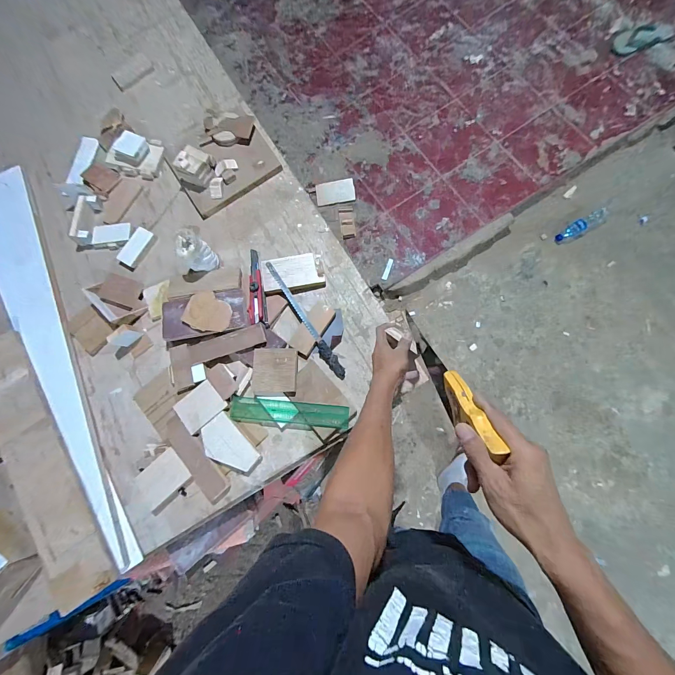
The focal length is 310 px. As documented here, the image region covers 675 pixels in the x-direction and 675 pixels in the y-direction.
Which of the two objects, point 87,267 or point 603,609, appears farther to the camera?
point 87,267

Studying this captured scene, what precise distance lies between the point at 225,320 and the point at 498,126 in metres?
1.511

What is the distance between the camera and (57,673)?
0.970m

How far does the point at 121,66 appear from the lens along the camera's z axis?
0.923m

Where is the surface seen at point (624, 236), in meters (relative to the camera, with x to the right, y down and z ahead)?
(1.265, -0.448, 1.368)

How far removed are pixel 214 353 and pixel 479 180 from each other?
1329mm

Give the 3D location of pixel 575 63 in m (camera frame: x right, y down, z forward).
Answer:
(1.082, -1.245, 1.410)

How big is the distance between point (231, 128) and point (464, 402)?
0.855 metres

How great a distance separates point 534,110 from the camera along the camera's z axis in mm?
1389

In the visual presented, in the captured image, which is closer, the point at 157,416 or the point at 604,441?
the point at 157,416

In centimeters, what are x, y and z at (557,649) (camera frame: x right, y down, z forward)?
(19.5, 27.8, 27.6)

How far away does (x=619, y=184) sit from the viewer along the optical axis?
1396 mm

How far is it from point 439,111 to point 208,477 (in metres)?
1.714

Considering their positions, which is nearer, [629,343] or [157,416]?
[157,416]

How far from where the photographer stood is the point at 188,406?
0.674 metres

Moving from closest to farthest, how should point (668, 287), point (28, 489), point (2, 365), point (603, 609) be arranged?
1. point (603, 609)
2. point (28, 489)
3. point (2, 365)
4. point (668, 287)

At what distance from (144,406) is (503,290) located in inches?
54.20

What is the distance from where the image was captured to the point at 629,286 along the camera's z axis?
133.5 cm

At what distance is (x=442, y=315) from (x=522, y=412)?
508 mm

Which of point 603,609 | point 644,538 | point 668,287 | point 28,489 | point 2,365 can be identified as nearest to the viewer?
point 603,609

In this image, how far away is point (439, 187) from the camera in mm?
1376

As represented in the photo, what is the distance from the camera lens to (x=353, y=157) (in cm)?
144.2

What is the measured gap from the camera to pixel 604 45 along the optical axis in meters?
1.397
